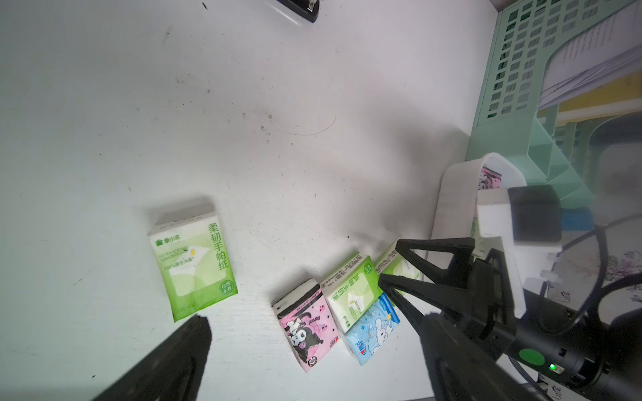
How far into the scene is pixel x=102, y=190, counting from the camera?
About 0.185 m from the camera.
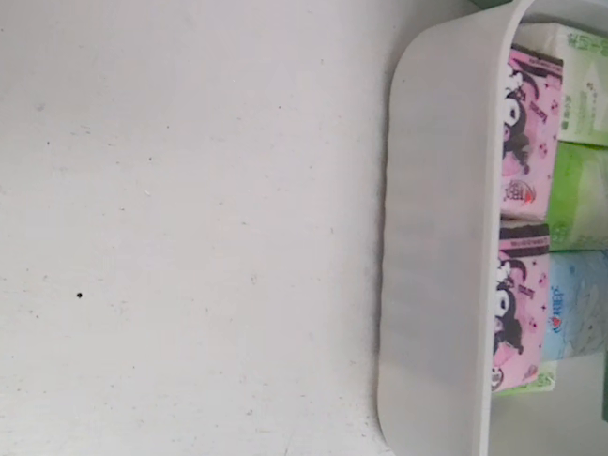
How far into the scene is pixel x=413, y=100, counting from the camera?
About 0.346 m from the camera.
